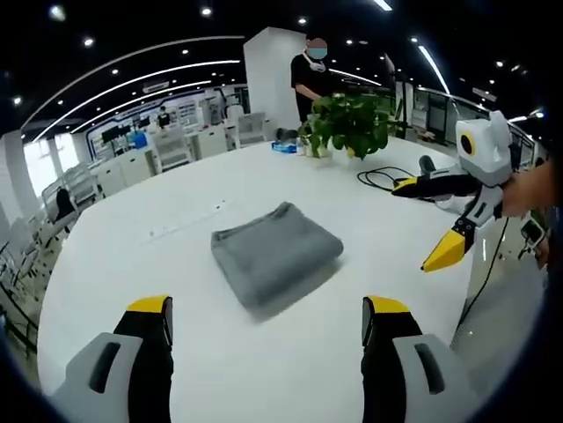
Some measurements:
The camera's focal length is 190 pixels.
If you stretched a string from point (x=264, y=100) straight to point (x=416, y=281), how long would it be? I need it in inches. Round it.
142in

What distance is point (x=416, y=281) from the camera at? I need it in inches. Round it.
10in

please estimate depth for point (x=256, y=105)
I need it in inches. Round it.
130in

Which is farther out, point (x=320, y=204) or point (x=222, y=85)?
point (x=222, y=85)

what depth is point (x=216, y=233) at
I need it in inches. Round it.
14in

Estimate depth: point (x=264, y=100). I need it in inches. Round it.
119in

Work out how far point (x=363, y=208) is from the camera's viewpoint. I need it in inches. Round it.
18in

